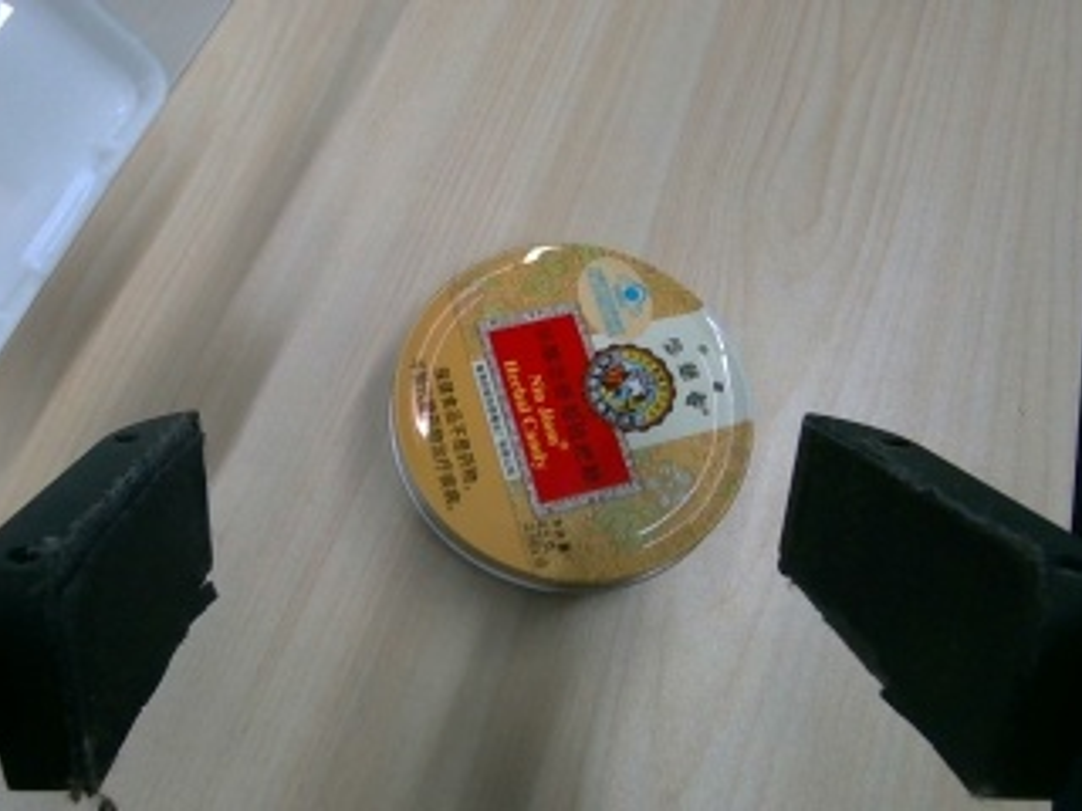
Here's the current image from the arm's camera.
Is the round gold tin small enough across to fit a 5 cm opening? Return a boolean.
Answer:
False
